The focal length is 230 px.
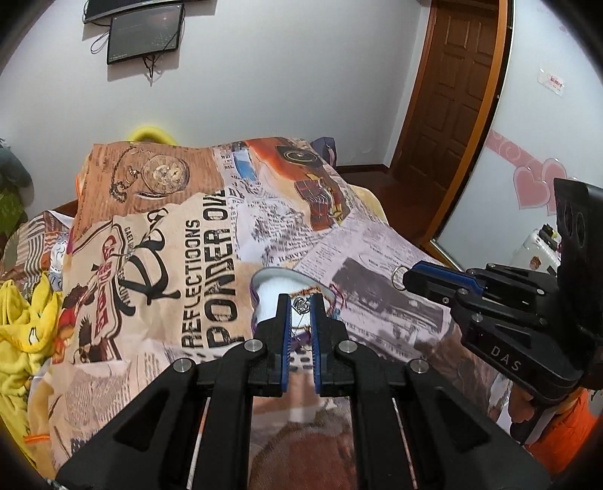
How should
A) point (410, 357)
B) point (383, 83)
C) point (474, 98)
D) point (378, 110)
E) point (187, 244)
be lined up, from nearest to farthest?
point (410, 357)
point (187, 244)
point (474, 98)
point (383, 83)
point (378, 110)

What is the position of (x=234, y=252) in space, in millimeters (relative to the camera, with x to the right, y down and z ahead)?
(-92, 13, 306)

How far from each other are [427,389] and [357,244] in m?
0.33

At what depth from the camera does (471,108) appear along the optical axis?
118.1cm

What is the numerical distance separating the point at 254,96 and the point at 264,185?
0.99 m

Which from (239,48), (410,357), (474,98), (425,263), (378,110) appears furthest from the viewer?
(378,110)

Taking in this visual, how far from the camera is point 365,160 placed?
205.4 cm

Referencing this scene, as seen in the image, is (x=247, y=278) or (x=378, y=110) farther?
(x=378, y=110)

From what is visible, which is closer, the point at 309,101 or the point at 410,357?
the point at 410,357

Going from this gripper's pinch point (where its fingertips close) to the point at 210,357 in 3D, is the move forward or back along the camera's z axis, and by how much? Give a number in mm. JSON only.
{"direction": "forward", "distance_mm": 66}

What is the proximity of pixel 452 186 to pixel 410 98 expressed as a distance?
119.5cm

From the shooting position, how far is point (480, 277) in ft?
0.43

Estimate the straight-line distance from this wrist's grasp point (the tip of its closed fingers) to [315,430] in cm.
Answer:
13.5

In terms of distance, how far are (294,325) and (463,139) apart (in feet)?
6.26

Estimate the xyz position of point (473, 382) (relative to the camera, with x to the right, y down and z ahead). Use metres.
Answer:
(0.218, 0.177, 0.193)

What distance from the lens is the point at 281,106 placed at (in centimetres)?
131.6

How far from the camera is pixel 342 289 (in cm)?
30.6

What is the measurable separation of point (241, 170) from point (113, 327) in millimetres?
557

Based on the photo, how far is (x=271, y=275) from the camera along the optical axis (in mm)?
283

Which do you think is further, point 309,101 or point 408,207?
point 408,207

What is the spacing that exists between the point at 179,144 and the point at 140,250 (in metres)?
1.18

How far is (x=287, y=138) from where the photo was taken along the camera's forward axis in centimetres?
76.8

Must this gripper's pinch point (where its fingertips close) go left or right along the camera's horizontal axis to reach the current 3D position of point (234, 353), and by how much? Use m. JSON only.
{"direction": "left", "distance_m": 0.024}

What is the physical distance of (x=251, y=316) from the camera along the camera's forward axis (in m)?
0.26

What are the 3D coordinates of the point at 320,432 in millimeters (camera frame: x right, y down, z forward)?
(16, 169, 155)

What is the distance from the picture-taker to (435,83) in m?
1.37

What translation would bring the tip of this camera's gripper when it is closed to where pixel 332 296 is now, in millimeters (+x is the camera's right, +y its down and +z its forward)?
(35, 26, 126)
